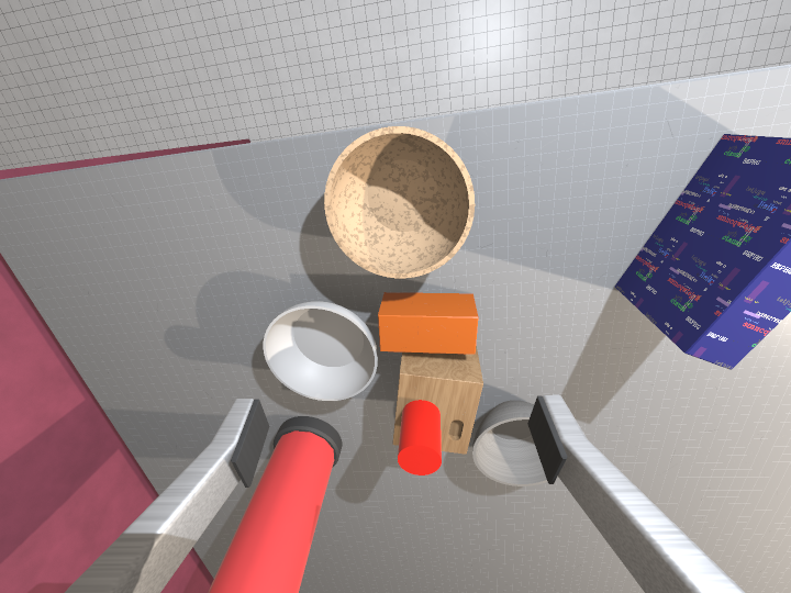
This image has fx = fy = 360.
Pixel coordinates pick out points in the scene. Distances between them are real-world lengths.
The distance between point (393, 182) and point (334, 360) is 21.2 centimeters.
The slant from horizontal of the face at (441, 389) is 0°.
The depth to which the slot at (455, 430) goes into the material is 0.6 centimeters.
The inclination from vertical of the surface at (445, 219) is 41°.
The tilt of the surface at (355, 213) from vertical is 38°.
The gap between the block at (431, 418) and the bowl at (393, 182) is 9.1 centimeters.
